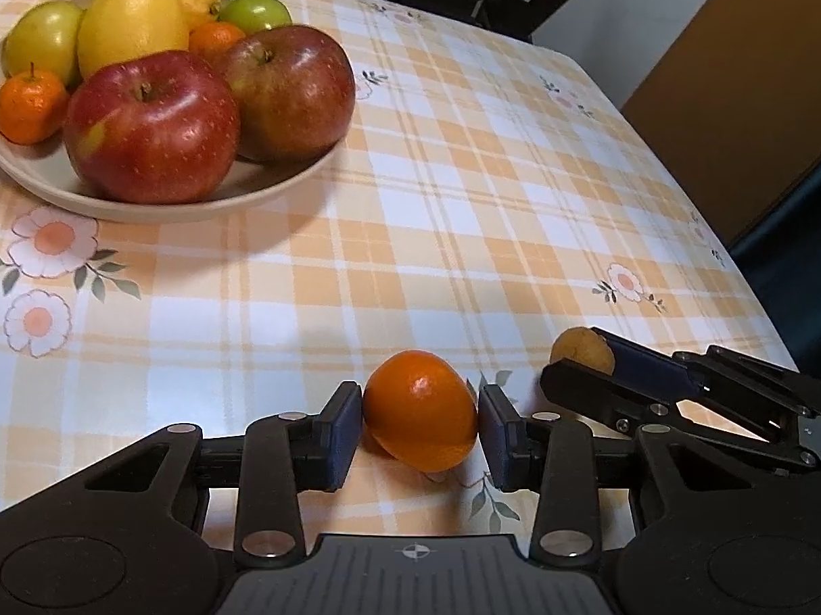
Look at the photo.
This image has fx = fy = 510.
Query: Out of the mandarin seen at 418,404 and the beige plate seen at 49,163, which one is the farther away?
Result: That's the beige plate.
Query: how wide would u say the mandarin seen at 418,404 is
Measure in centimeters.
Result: Close to 3.8 cm.
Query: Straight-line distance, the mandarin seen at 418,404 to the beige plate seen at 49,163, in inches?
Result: Just about 7.2 in.
